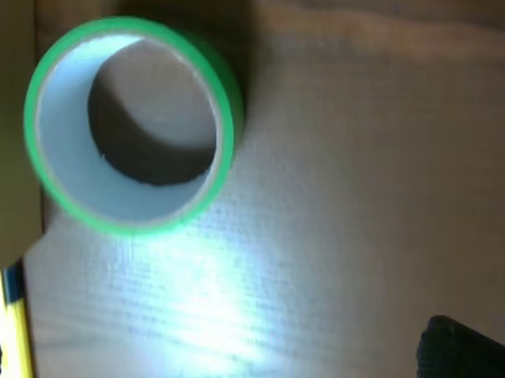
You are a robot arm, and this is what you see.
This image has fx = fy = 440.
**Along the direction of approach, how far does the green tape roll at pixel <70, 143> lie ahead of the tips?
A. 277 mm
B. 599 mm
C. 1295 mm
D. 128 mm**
D.

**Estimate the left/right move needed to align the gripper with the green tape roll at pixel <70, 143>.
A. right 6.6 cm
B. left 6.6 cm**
B.

